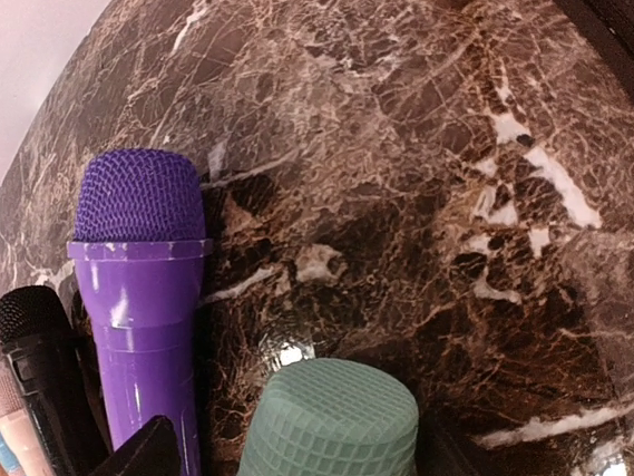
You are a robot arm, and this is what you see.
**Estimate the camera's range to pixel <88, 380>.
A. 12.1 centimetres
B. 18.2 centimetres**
B.

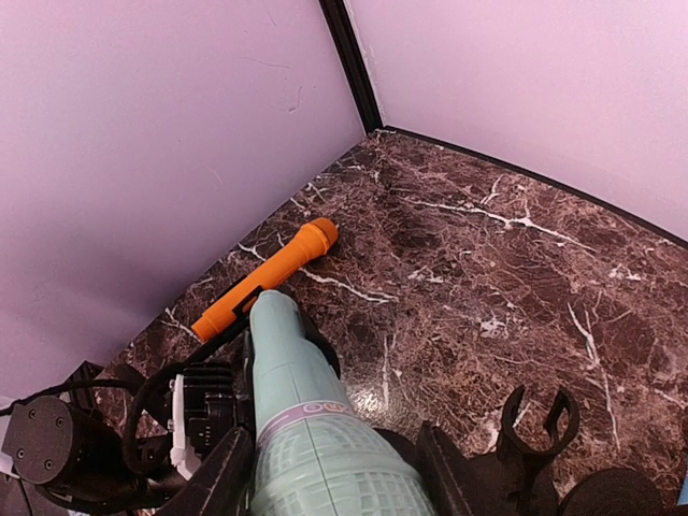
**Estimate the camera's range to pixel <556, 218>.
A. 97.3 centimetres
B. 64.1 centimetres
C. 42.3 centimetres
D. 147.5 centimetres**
C.

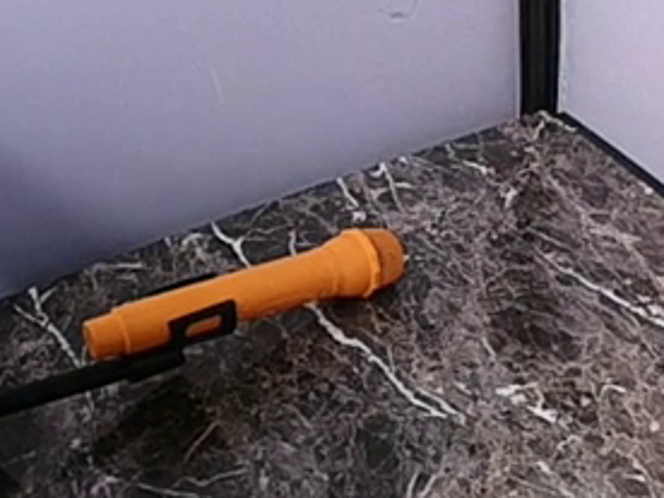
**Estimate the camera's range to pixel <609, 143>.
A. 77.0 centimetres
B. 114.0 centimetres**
A.

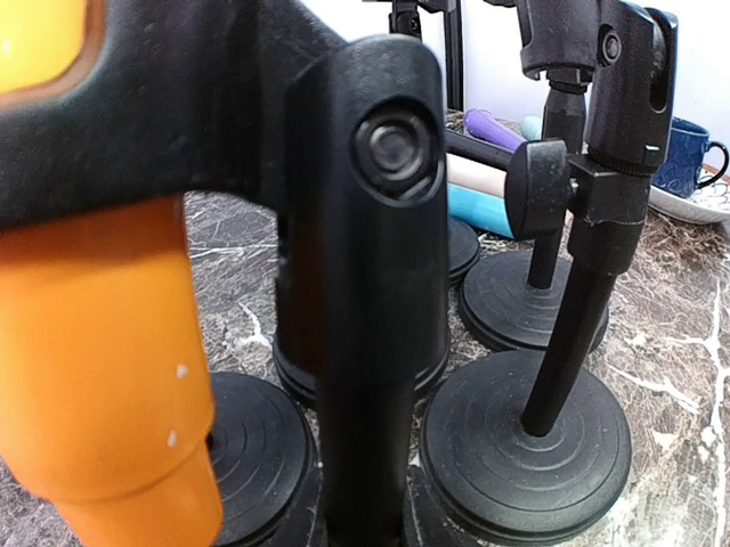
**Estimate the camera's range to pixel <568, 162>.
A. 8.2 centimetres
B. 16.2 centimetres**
A.

